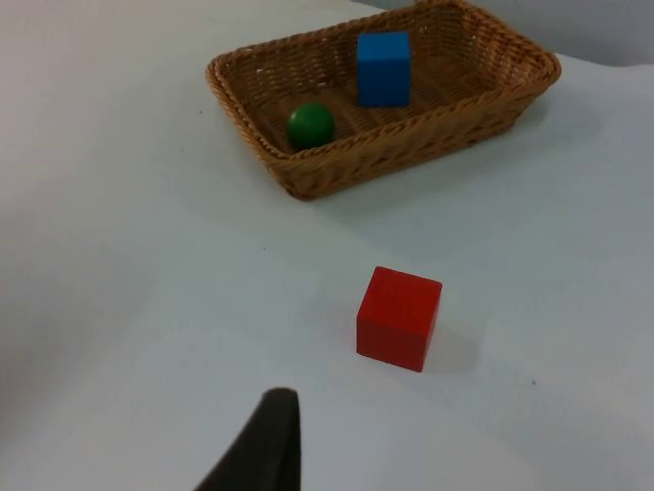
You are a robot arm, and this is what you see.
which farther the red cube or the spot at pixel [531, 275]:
spot at pixel [531, 275]
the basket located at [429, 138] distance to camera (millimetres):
556
